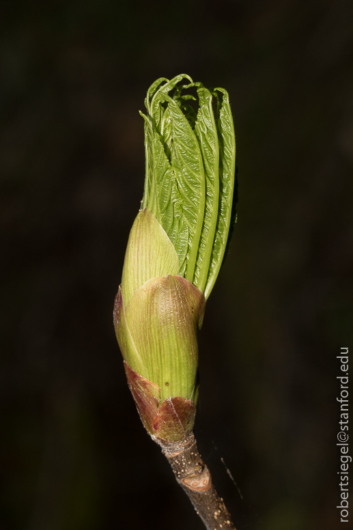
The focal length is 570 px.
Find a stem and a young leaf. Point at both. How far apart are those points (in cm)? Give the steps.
Stem: at (197, 483), depth ≈ 8.3 cm
Young leaf: at (224, 184), depth ≈ 8.5 cm
Difference in the image plane ≈ 4.4 cm
Depth difference = 8.5 - 8.3 = 0.2 cm
Total distance = √(difference in the image plane² + depth difference²) = √(4.4² + 0.2²) = 4.4 cm
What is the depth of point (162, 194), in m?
0.08
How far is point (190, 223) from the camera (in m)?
0.09
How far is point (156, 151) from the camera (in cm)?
8.0
